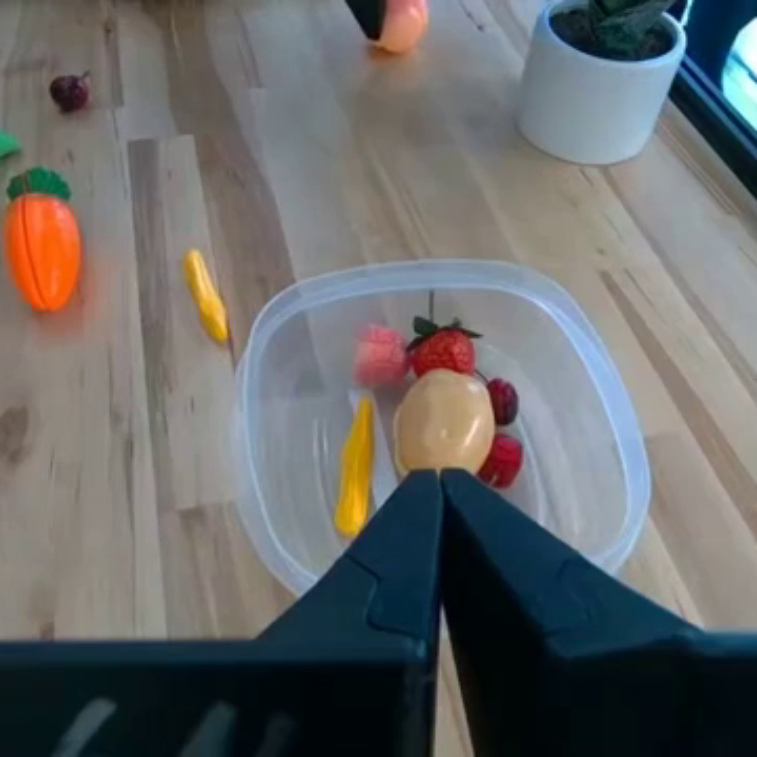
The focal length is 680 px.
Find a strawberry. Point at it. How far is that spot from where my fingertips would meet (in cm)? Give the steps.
Where the fingertips would meet: at (442, 500), depth ≈ 10.9 cm
Strawberry: at (440, 348), depth ≈ 33.3 cm
Forward = object depth - fingertip depth = 33.3 - 10.9 = 22.4 cm
Right of the fingertips ≈ 2.1 cm
Down from the fingertips ≈ -3.6 cm
Total distance = sqrt(forward^2 + right^2 + down^2) = sqrt(22.4^2 + 2.1^2 + (-3.6)^2) = 22.8 cm
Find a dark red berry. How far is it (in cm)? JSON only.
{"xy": [70, 85], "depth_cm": 47.3}
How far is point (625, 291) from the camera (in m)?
0.424
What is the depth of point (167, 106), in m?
0.496
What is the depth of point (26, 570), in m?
0.292
